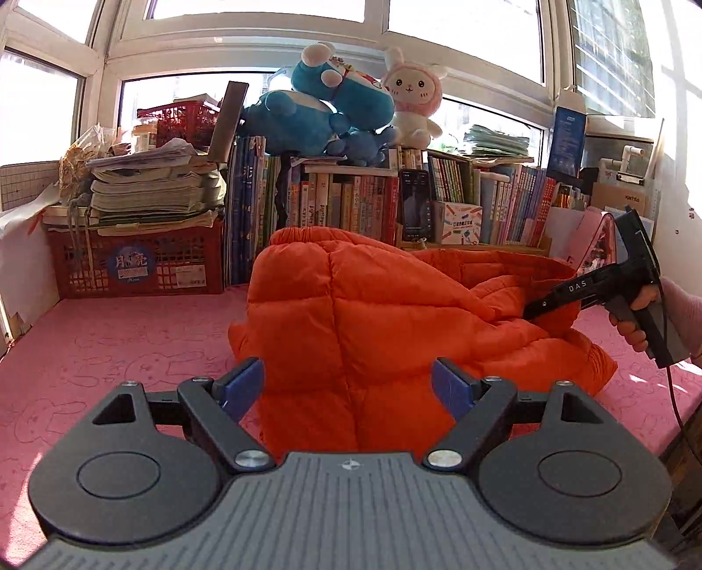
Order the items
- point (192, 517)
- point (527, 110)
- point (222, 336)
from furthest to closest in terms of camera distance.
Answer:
point (527, 110) → point (222, 336) → point (192, 517)

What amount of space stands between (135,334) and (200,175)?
0.303 m

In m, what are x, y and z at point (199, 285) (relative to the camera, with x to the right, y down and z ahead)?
(-0.284, 0.002, 0.573)

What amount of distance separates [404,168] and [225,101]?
1.362 ft

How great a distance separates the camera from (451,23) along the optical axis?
719 mm

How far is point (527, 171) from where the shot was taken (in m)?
0.773

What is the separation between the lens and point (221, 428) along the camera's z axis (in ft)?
0.228

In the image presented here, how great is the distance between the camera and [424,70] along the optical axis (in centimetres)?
66.3

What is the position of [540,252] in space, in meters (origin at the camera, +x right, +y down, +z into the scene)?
(0.540, -0.090, 0.818)

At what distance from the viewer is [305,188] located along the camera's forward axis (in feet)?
2.076

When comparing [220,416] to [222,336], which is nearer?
[220,416]

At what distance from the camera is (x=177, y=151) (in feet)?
1.486

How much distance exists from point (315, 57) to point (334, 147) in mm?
197

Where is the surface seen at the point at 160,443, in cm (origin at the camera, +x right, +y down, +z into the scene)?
(-4.2, 3.5, 5.8)

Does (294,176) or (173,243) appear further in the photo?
(294,176)

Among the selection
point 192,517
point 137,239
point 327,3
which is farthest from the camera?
point 327,3

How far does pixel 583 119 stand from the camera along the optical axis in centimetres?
68.1

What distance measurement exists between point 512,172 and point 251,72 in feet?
2.357

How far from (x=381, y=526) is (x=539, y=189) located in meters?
0.983

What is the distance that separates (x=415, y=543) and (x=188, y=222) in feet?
1.708

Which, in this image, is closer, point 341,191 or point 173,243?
point 173,243

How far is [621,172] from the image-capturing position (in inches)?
26.37

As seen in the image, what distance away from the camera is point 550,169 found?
792mm
